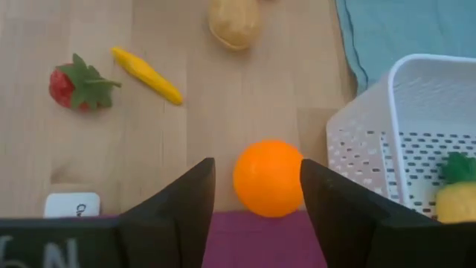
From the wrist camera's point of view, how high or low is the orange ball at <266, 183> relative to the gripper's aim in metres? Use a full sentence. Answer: The TCP, moving up or down in the tool frame to center on the orange ball at <266, 183>, needs to go 0.028 m down.
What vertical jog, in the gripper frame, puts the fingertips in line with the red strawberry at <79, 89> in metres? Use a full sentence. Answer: For the arm to point straight at the red strawberry at <79, 89>, its up/down shift in the gripper's own frame is 0.025 m up.
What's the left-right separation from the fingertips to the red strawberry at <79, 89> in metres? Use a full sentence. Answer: To be in line with the red strawberry at <79, 89>, the fingertips should slide 0.118 m left.
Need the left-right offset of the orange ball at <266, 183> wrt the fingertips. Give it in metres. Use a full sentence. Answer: To be in line with the orange ball at <266, 183>, the fingertips should slide 0.008 m right.
